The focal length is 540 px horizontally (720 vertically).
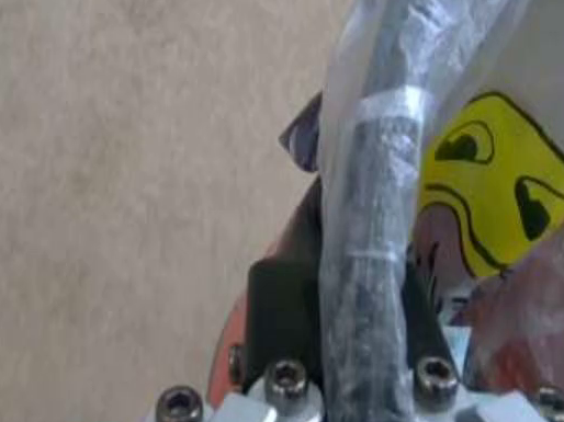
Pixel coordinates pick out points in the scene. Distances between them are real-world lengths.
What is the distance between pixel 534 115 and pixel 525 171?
0.050ft

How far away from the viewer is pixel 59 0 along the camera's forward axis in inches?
20.68

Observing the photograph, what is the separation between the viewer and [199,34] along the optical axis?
560 mm

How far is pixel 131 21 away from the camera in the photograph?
1.775 feet

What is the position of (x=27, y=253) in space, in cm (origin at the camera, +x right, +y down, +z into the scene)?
(-20.4, 2.6, 42.6)

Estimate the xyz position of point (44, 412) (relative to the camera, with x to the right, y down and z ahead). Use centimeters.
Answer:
(-17.6, 11.2, 38.8)

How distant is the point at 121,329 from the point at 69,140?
13.9cm

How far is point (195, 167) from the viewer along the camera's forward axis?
0.505m

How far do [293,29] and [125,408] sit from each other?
35.5 cm

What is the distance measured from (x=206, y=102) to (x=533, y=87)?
40.4cm

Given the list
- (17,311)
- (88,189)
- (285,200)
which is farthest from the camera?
(285,200)

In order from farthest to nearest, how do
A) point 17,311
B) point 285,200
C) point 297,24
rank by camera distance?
point 297,24, point 285,200, point 17,311

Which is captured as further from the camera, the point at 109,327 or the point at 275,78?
the point at 275,78

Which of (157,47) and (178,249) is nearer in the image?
(178,249)

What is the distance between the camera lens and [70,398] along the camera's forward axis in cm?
39.7

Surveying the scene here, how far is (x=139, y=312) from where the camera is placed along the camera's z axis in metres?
0.438

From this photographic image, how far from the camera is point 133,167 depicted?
0.484 meters

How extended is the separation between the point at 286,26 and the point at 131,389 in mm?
340

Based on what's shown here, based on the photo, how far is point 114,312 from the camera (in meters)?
0.431

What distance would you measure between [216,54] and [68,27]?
14.4 centimetres

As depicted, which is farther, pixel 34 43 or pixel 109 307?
pixel 34 43

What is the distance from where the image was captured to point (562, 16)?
0.152 metres

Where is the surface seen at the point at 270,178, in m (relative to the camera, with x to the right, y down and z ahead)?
(-0.011, -0.024, 0.526)
